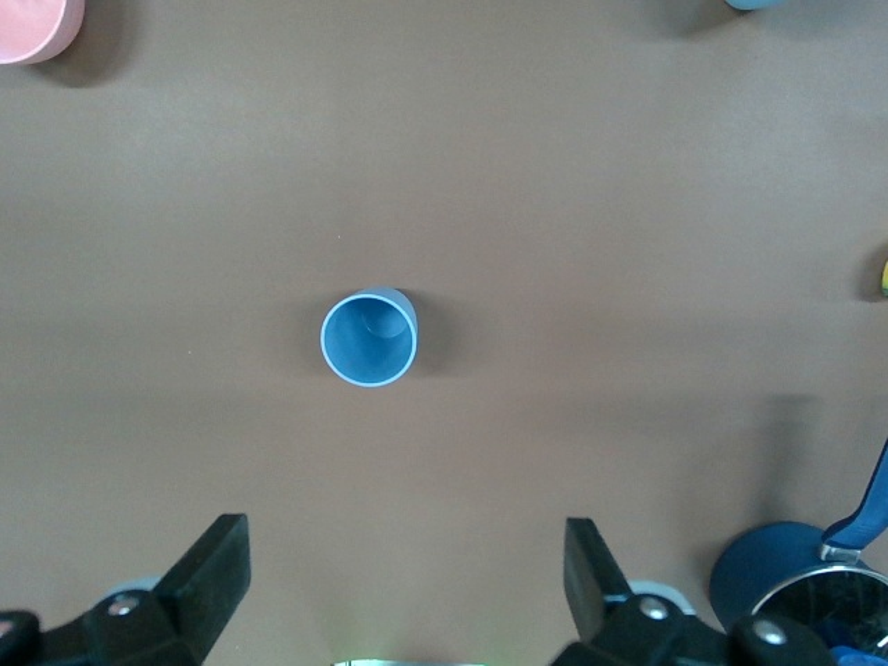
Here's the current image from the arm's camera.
<question>How far past the fingertips, in the pointing direction, is the cup at (368, 332)?</question>
<answer>37.4 centimeters</answer>
<question>Sideways distance, fingertips to the cup at (368, 332)?</question>
<answer>6.4 centimeters to the left</answer>
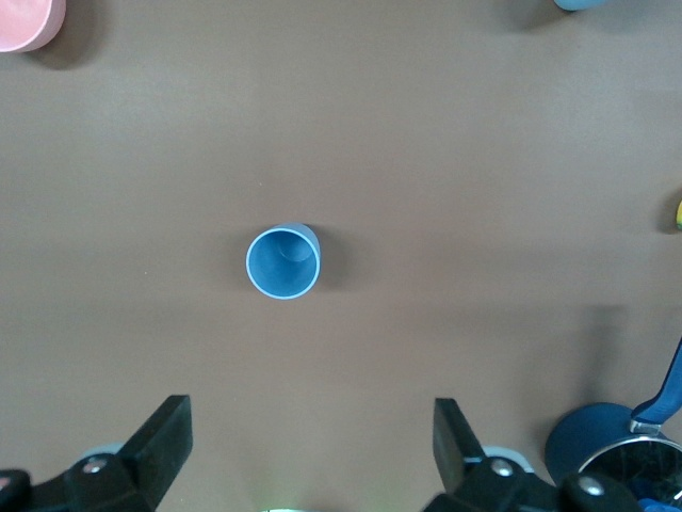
<question>How far past the fingertips, in the pointing direction, is the cup at (282, 256)?</question>
<answer>37.6 centimeters</answer>
<question>Sideways distance, fingertips to the cup at (282, 256)?</question>
<answer>6.4 centimeters to the left</answer>
